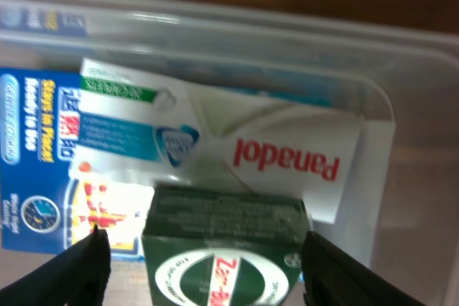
does the gripper's pointing line pass within 2 centimetres of the white Panadol carton near (172, 131)
(yes/no)

No

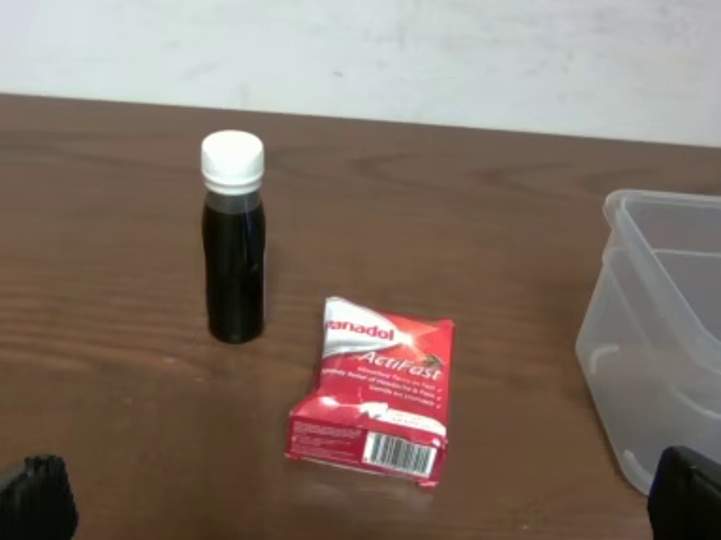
does the gripper's pointing line pass within 2.4 centimetres of the white cap
(yes/no)

No

